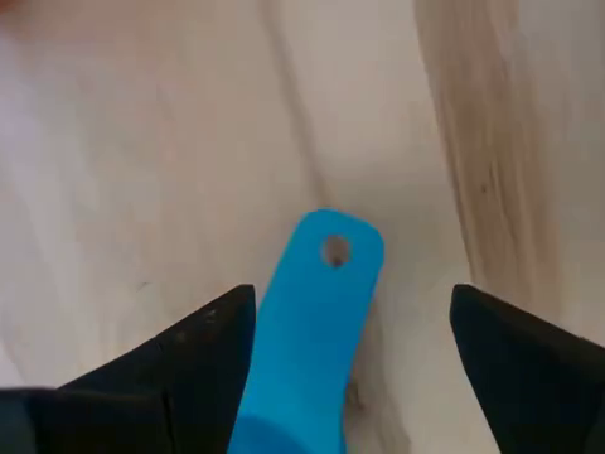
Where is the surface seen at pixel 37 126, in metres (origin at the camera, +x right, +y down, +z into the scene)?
(-0.112, -0.042, 0.176)

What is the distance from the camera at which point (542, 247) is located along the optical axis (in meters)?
0.123

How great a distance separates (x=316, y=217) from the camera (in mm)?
129

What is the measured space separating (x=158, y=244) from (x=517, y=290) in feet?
0.447

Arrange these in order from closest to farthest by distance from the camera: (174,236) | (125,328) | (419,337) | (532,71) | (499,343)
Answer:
(499,343), (532,71), (419,337), (174,236), (125,328)

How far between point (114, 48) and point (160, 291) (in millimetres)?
97

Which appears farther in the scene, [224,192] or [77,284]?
[77,284]

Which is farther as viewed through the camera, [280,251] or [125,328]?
[125,328]

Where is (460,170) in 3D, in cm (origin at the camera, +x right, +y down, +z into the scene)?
(4.9, -1.7, 12.5)

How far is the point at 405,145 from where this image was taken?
0.129m

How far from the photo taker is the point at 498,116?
118 millimetres

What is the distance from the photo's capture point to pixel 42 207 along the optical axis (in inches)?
7.37

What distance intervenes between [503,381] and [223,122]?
0.388 feet

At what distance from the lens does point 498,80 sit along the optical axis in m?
0.116

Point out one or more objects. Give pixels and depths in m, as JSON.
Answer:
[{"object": "light blue cup", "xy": [311, 331], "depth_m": 0.125}]

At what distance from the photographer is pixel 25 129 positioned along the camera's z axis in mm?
179

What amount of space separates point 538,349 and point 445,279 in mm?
67

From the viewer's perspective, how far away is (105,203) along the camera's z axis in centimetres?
17.5
